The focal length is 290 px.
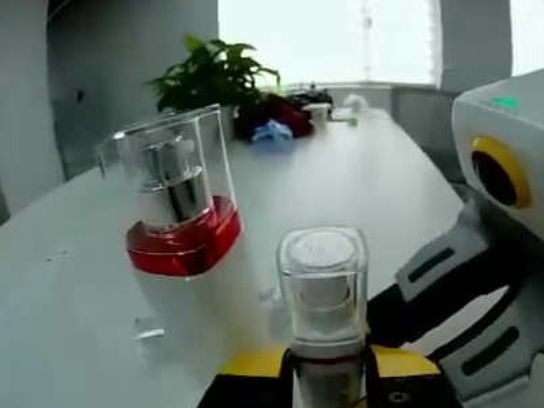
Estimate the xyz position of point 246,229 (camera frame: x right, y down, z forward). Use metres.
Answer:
(-0.032, 0.031, 0.364)

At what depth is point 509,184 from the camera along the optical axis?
6.5 cm

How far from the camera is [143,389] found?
0.532 ft

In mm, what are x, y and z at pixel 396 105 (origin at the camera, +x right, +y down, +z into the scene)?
(571, -481, 1221)

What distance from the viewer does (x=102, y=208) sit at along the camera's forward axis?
0.525m

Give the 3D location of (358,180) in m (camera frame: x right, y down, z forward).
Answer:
(0.148, -0.042, 0.482)

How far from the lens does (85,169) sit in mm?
2660

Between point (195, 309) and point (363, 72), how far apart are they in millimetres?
2212

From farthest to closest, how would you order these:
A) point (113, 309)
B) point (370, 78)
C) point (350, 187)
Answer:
1. point (370, 78)
2. point (350, 187)
3. point (113, 309)

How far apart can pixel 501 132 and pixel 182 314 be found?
0.385 ft

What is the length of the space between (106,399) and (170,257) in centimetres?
17.0

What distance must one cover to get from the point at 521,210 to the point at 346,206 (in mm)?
324

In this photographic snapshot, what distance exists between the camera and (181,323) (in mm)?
94

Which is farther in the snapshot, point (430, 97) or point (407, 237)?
point (430, 97)

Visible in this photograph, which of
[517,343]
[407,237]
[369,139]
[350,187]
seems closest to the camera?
[517,343]

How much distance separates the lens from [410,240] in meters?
0.293

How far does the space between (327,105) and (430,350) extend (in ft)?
3.265

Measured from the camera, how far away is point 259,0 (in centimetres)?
184.8

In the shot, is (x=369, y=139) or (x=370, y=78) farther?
(x=370, y=78)

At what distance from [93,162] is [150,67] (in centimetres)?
117.6

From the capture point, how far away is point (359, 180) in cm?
48.1

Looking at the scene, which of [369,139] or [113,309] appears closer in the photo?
[113,309]

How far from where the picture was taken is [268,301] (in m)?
0.236
